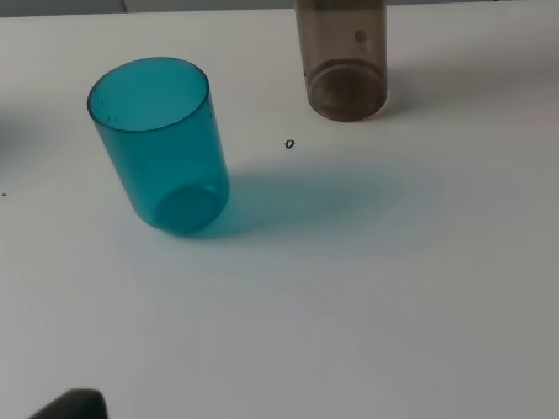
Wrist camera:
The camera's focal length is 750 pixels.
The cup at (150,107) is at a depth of 49.3 cm.
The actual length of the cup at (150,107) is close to 11.2 cm.
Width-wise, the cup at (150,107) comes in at 6.5 cm.
